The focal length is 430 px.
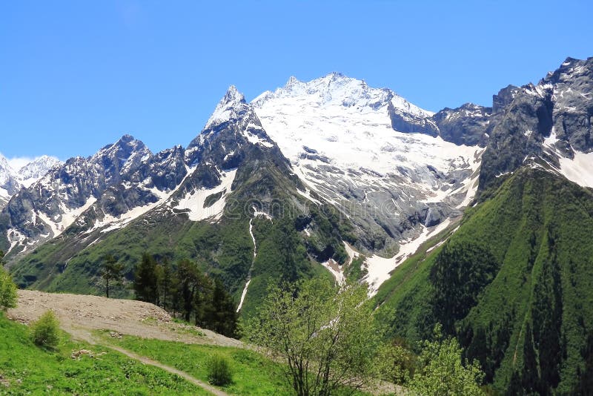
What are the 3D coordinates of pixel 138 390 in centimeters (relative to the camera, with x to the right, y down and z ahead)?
(-1198, 1457, 3269)

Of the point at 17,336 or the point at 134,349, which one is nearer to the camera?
the point at 17,336

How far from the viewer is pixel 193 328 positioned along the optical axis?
6712cm

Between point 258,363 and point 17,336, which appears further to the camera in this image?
point 258,363

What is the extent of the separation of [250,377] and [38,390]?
21568mm

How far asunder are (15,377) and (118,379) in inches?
283

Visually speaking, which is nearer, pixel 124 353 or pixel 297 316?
pixel 297 316

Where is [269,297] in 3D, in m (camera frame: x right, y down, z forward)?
(-2.34, 8.57, 37.38)

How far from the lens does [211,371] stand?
139 feet

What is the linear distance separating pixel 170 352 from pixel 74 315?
1868 cm

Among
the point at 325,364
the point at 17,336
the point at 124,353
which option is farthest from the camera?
the point at 124,353

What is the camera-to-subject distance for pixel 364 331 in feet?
111

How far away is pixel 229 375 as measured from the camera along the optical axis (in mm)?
42531

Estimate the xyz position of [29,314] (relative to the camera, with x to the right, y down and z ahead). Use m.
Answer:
(-31.61, 13.81, 51.06)

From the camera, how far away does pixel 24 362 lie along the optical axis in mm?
34344

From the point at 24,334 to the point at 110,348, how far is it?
29.3ft

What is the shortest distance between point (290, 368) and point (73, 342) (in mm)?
26214

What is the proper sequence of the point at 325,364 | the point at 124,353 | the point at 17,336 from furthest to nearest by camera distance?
the point at 124,353, the point at 17,336, the point at 325,364

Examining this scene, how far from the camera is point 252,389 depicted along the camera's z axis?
41.7m

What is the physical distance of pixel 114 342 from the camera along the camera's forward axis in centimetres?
5191

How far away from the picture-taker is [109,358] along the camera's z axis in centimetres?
4141

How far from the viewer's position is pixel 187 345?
55.4m

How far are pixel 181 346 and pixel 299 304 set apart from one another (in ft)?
85.5
